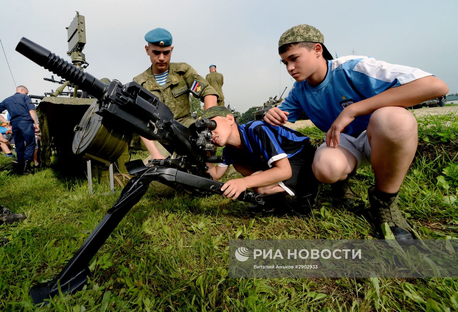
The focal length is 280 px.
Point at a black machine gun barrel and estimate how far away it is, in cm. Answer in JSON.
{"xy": [61, 67], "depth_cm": 79.2}
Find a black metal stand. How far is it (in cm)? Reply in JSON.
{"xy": [113, 219], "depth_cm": 89.8}
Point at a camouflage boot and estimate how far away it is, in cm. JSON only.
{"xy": [389, 216], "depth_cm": 103.4}
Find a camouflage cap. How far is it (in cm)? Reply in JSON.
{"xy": [304, 37], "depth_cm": 110.3}
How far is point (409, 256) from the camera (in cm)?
89.2
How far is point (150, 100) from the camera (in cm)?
93.6
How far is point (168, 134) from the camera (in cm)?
100.3
